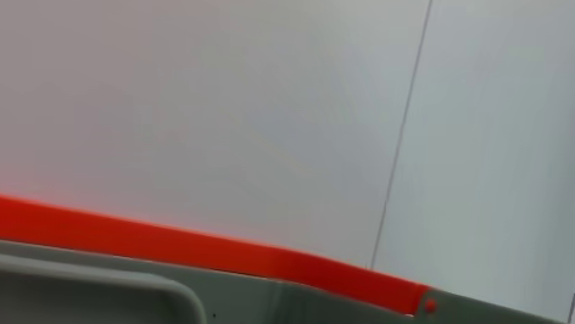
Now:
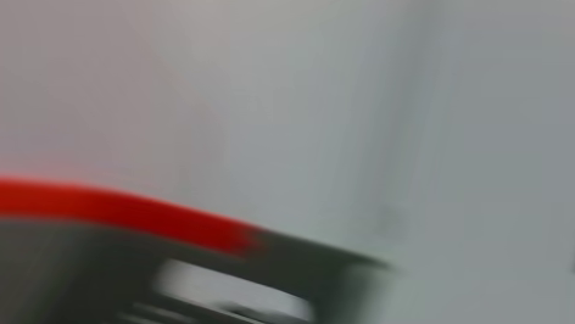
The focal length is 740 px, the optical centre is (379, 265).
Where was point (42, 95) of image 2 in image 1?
[254, 165]
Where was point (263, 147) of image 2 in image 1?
[448, 224]
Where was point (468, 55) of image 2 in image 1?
out of view
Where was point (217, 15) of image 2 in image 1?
[412, 97]
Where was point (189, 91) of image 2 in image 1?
[382, 167]
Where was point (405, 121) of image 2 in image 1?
out of view
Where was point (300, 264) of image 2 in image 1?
out of view
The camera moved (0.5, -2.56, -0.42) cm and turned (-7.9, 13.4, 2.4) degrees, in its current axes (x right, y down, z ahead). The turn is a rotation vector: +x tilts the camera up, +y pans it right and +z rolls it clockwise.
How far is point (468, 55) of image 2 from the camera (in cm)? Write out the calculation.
In image 1: out of view, so can't triangulate
Depth by eye ≈ 93.3 cm
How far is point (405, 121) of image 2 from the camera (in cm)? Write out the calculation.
In image 1: out of view, so can't triangulate
Depth by eye ≈ 92.4 cm
